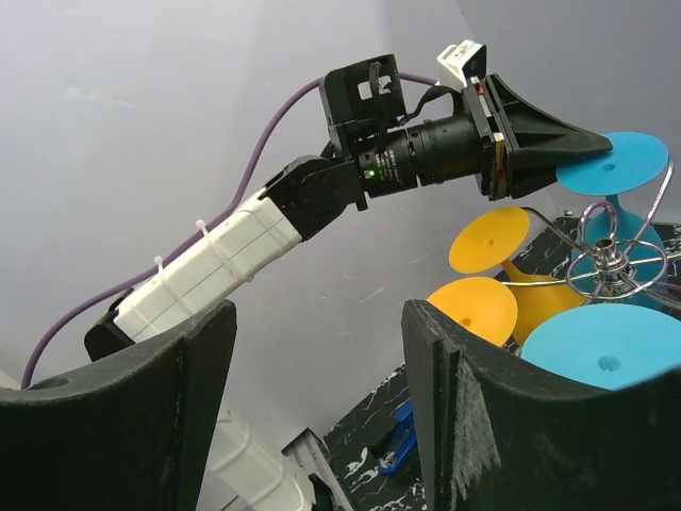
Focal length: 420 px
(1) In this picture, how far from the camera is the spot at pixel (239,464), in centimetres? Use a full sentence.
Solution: From the viewpoint of this photo, the spot at pixel (239,464) is 44.1cm away.
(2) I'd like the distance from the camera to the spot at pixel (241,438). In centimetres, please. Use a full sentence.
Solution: Looking through the camera, the spot at pixel (241,438) is about 43.9cm away.
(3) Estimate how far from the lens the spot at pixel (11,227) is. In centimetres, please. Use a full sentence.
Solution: The spot at pixel (11,227) sits 62.0cm from the camera.
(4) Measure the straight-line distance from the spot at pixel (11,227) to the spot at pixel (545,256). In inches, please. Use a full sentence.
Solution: The 3D distance between the spot at pixel (11,227) and the spot at pixel (545,256) comes to 37.0in.
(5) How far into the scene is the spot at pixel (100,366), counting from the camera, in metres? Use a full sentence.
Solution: Measured from the camera, the spot at pixel (100,366) is 0.085m away.
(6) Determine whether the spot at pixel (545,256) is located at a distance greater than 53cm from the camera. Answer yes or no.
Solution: yes
